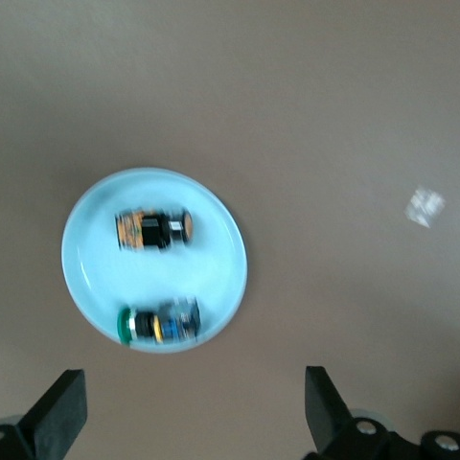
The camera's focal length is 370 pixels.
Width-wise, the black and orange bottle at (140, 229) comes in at three centimetres.
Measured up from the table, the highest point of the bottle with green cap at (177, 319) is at four centimetres.
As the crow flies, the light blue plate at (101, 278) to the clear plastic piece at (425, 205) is thirty-three centimetres.
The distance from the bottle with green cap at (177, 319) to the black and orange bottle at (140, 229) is nine centimetres.
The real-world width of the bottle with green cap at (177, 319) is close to four centimetres.
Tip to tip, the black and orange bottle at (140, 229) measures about seven centimetres.
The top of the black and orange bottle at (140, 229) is three centimetres above the table.
